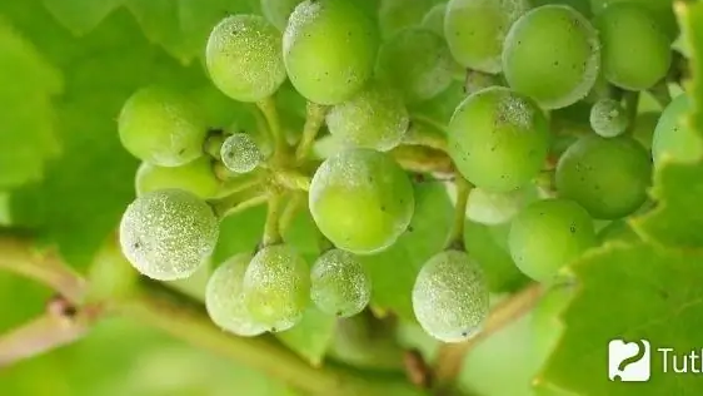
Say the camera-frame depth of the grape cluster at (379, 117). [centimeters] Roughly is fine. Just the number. 17
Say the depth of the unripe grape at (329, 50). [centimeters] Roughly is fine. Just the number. 17
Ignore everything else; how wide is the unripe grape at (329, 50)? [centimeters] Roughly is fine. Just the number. 1
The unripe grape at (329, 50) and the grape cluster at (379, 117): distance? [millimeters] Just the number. 10
